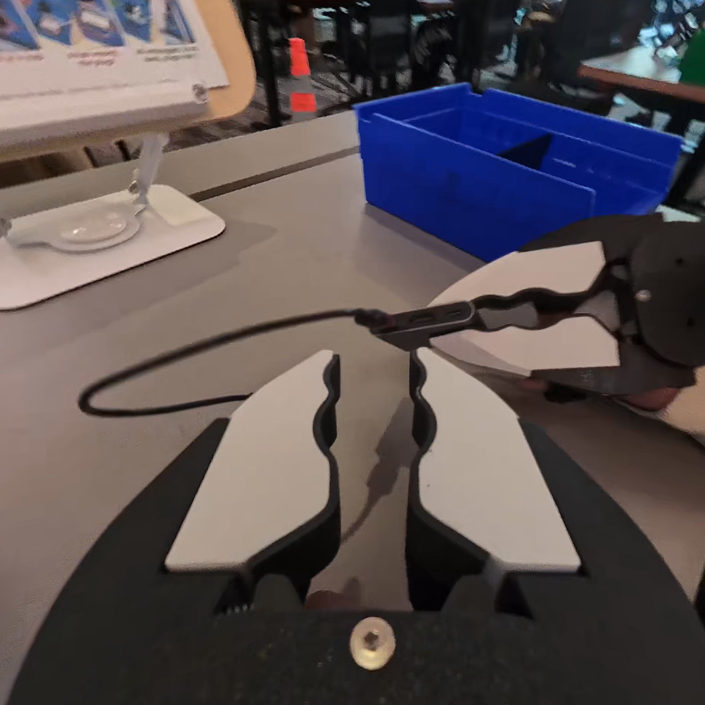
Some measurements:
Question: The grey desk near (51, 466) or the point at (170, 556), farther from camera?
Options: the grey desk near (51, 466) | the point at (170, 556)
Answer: the grey desk near (51, 466)

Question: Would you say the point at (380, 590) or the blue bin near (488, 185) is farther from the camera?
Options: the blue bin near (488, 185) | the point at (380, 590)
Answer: the blue bin near (488, 185)

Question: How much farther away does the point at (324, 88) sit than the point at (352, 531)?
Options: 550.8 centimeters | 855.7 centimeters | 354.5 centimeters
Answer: 354.5 centimeters

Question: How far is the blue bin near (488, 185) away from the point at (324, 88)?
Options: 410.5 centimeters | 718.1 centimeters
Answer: 410.5 centimeters

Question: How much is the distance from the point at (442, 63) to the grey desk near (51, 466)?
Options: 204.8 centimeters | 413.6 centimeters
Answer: 413.6 centimeters

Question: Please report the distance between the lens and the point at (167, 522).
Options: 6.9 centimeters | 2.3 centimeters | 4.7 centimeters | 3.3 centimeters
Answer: 6.9 centimeters

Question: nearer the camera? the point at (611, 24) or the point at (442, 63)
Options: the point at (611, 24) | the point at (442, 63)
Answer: the point at (611, 24)

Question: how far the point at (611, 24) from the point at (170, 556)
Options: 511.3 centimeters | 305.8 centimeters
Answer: 305.8 centimeters

